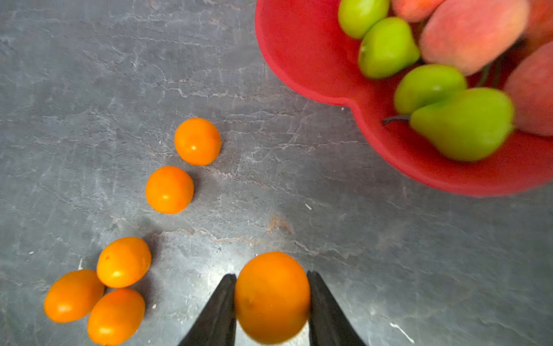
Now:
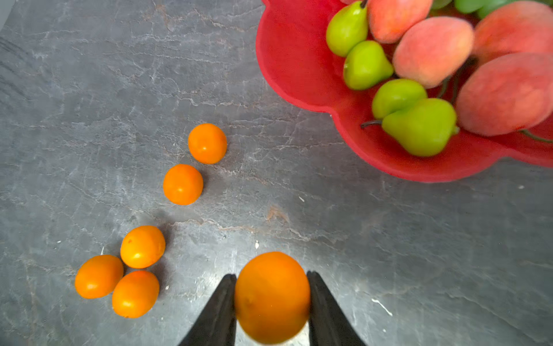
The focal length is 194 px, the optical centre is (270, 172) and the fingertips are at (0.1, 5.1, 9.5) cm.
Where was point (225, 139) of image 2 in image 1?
[218, 136]
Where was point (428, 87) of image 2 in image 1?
[466, 74]
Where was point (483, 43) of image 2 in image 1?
[537, 19]
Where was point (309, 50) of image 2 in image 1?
[319, 30]
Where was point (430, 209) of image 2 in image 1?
[459, 220]
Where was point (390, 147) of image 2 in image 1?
[419, 149]
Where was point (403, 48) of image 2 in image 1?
[436, 26]
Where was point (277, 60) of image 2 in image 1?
[281, 40]
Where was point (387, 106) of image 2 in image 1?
[416, 98]
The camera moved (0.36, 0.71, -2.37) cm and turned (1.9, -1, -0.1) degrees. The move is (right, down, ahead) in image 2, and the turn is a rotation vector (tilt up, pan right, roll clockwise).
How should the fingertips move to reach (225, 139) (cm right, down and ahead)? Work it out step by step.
Match in image 1: (218, 136)
Lens distortion: small
Corrected for the turn = (218, 136) rotated by (-1.9, 1, 0.1) degrees = (222, 143)
Disparity in y = 143 - 139 = 4 px, too small to triangulate
Depth ≈ 17.0 cm
Right of the camera ≈ -4.0 cm
Down from the camera ≈ -2.7 cm
From the fingertips = (right, down, depth) - fingertips = (-4.0, -2.7, 17.0) - (0.1, 5.1, 9.5) = (-4.1, -7.8, 7.5) cm
Between the fingers? no
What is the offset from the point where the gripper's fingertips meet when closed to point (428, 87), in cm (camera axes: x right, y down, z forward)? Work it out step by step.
Match in image 1: (466, 74)
Lens distortion: small
Corrected for the turn = (466, 74) rotated by (-1.9, 1, 0.1) degrees = (470, 81)
Disparity in x = 470 - 428 = 42 px
Pixels from centre = 470 - 270 = 200 px
Depth = (focal length * move right - pixels from centre * move ahead) / disparity = (194 * 0.36 - 200 * (-2.37)) / 42 = (69.84 - (-474)) / 42 = 543.84 / 42 = 12.9 cm
Right of the camera ≈ 10.5 cm
Down from the camera ≈ -5.3 cm
From the fingertips = (right, down, depth) - fingertips = (10.5, -5.3, 12.9) - (0.1, 5.1, 9.5) = (10.4, -10.4, 3.4) cm
Between the fingers? no
